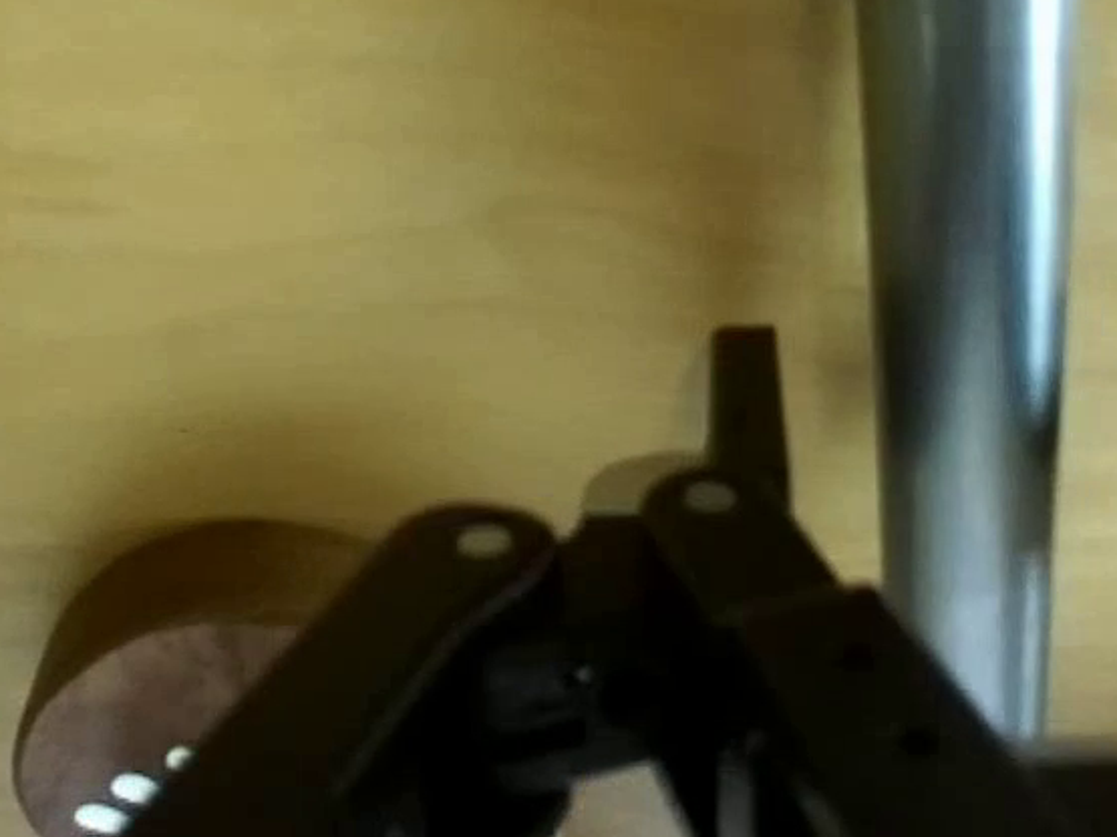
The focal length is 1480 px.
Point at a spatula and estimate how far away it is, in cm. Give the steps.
Location: (975, 105)
Edge pixels: (864, 120), (1069, 120)
Apparent size = 1069 - 864 = 205 px
Physical size ≈ 2.0 cm
Depth = focal length × physical size / apparent size = 1480 × 2.0 / 205 = 14.4 cm
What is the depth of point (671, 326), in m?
0.176
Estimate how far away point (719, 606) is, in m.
0.107
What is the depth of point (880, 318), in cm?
15.9
